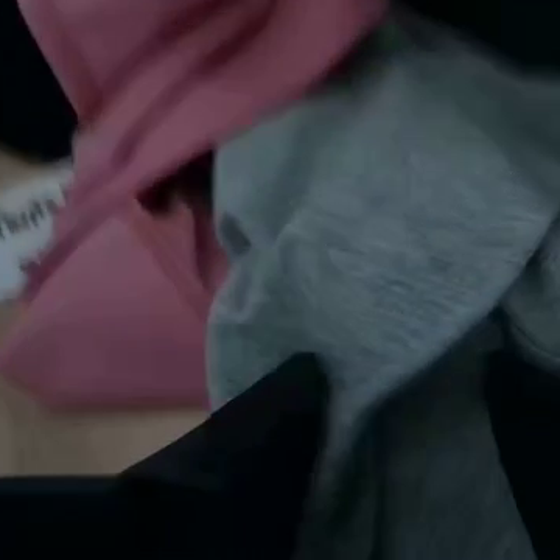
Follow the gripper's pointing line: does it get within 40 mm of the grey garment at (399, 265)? Yes.
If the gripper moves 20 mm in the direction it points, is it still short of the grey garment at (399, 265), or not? No.
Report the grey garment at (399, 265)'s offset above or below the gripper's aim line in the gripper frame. Up by 21 mm.
